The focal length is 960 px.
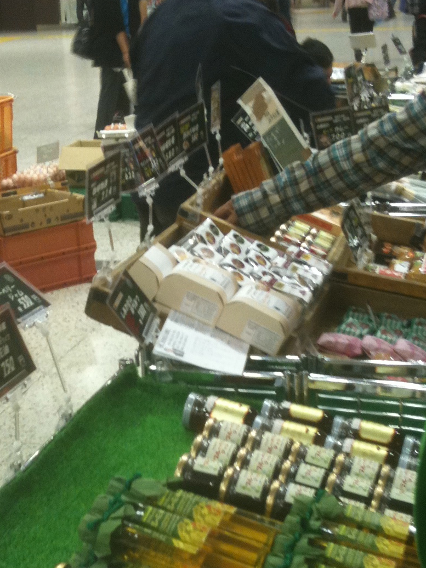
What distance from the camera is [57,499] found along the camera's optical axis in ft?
7.62

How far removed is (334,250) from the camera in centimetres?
328

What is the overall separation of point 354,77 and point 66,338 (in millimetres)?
2033

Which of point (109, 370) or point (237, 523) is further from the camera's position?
point (109, 370)

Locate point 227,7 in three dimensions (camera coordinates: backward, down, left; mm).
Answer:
(-3193, -889, -47)

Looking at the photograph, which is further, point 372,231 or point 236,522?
point 372,231

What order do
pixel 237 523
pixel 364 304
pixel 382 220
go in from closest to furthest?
pixel 237 523 < pixel 364 304 < pixel 382 220

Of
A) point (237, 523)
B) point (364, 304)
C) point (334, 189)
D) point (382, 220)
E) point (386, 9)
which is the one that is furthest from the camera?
point (386, 9)

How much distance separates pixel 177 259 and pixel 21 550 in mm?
930

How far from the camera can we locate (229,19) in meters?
3.19

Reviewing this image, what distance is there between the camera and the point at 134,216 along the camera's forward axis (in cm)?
691

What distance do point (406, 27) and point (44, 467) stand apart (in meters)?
19.6

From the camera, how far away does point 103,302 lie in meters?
2.48

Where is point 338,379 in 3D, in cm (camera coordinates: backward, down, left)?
(-249, 25, -33)

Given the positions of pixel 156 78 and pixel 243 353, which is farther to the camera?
pixel 156 78

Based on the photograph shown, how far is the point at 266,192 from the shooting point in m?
2.68

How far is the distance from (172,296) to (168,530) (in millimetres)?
849

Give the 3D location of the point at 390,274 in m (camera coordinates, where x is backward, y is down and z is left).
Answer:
(-3.20, -0.03, -0.58)

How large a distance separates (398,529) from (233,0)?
195 cm

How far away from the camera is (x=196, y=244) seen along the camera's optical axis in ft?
9.14

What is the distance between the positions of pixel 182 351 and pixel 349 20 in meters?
13.0

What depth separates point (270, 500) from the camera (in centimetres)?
207

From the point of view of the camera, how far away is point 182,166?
133 inches
